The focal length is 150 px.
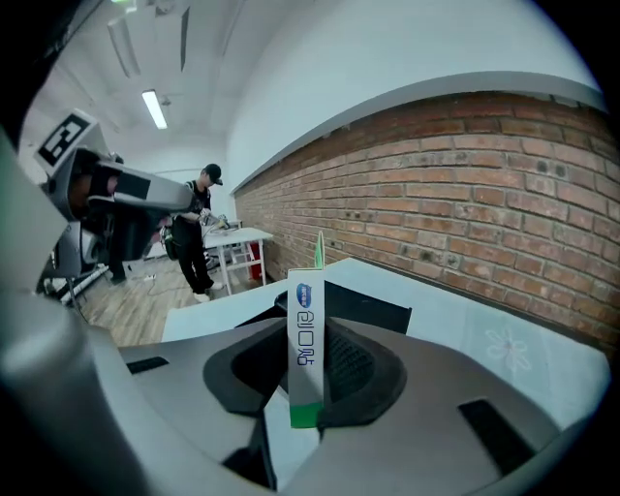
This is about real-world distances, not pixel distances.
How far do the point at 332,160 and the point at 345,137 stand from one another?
143mm

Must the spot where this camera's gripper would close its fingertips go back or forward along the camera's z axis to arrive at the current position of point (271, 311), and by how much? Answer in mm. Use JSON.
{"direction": "forward", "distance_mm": 162}

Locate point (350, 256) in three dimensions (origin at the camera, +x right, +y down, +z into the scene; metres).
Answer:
(0.220, 0.057, 0.772)

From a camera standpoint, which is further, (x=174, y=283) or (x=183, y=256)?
(x=174, y=283)

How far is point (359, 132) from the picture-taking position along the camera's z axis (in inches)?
22.60

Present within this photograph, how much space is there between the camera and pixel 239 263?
3.990ft

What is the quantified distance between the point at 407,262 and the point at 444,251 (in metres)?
0.15

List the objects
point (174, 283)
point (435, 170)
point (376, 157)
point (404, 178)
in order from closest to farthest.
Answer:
point (435, 170), point (404, 178), point (376, 157), point (174, 283)

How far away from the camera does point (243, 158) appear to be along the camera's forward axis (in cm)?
169.8

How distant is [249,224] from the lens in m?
2.39

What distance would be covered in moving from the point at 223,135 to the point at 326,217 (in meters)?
3.93

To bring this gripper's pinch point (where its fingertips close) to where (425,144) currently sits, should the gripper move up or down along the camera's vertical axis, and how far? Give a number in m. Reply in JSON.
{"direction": "up", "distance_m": 0.415}

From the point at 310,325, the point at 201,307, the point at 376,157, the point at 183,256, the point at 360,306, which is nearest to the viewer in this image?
the point at 310,325

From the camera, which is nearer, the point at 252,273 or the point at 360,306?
the point at 360,306

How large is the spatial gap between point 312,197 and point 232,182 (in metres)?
2.31

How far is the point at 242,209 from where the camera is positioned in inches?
106.34

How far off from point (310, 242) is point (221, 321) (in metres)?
0.80

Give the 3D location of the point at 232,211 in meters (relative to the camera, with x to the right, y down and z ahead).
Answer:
(-1.933, -0.853, 3.368)

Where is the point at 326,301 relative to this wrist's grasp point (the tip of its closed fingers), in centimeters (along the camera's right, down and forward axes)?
(4.3, 6.1, 17.8)

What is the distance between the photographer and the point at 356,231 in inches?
28.21

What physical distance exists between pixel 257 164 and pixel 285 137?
1.993 ft

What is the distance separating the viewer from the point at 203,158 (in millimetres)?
2774

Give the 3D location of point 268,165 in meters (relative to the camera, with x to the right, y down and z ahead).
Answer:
(-0.378, -0.753, 1.242)

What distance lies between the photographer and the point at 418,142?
0.40 m

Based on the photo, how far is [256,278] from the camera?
1963 mm

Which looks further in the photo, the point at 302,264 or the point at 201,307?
the point at 302,264

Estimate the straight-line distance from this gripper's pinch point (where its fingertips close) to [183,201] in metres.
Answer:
0.16
